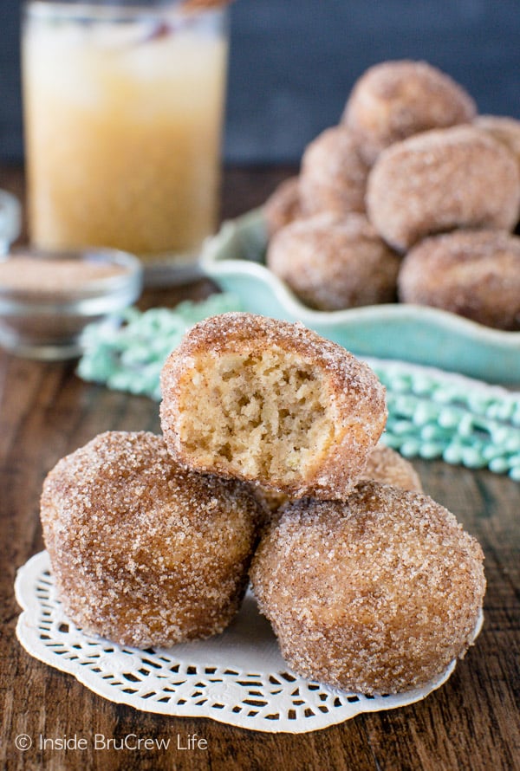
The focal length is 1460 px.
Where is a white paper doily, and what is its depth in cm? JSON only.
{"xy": [191, 670], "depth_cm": 29.3}
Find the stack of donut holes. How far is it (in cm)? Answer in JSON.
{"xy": [266, 517], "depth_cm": 30.8}
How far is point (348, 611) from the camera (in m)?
0.28
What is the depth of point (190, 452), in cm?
28.8
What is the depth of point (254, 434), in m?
0.29
